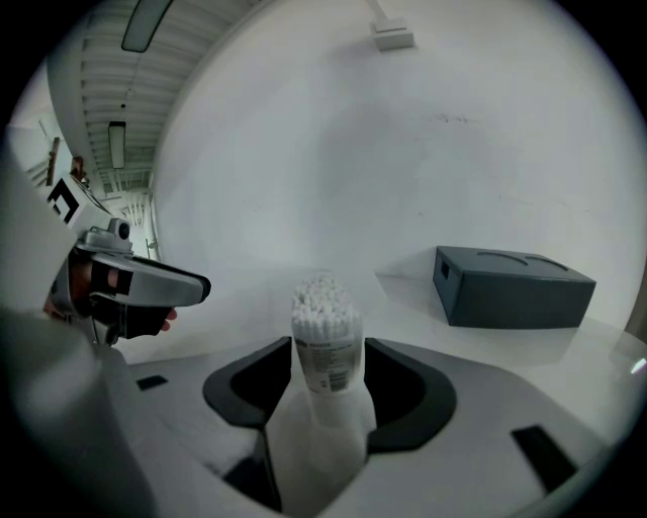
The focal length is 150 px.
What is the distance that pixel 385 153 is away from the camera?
250 mm

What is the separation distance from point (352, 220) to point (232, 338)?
0.30 meters

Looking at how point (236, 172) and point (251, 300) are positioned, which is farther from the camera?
point (236, 172)

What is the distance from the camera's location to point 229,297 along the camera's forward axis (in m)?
0.27

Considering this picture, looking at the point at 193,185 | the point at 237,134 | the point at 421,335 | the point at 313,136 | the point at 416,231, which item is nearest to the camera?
the point at 421,335

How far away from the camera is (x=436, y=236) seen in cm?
25.2

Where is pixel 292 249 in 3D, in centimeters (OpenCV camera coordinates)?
(-9.3, -3.3, 42.2)

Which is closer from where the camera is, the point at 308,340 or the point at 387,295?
the point at 308,340

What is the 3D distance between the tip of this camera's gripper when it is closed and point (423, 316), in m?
0.15

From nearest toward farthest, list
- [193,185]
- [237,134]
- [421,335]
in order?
[421,335]
[237,134]
[193,185]

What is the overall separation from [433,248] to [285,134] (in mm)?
450

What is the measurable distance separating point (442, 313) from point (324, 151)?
0.38m

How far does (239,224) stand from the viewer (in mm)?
507

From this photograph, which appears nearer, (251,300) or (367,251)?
(251,300)

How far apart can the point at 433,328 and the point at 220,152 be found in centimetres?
81.9

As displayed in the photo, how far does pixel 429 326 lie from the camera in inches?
6.15

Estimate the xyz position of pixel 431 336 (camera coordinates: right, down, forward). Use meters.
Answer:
(0.118, 0.084, 0.140)

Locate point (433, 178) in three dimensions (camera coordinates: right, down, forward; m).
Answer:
(0.197, -0.152, 0.225)

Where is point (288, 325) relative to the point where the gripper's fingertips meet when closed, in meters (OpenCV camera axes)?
(-0.041, 0.030, 0.080)

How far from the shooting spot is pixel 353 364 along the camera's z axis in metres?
0.09

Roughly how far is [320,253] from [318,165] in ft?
0.70

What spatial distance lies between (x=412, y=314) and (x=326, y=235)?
0.25 metres

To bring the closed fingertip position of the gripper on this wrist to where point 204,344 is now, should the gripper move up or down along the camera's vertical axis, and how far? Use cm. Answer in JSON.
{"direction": "down", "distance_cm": 5.3}

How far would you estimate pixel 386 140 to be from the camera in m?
0.24

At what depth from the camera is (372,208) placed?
296mm

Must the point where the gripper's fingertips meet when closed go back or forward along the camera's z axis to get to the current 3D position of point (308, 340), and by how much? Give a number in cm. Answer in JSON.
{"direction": "back", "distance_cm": 2.5}

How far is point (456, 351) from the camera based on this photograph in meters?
0.11
